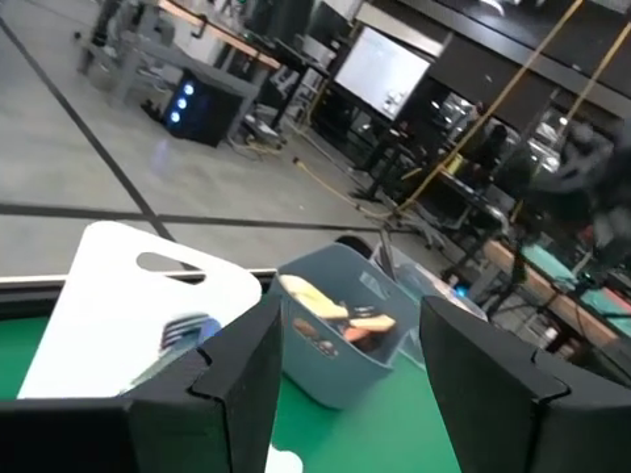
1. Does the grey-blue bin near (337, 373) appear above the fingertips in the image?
No.
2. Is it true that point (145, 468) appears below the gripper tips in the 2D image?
Yes.
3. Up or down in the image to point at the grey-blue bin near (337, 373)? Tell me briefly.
Down from the camera's view.
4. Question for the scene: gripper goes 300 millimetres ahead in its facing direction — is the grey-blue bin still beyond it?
no
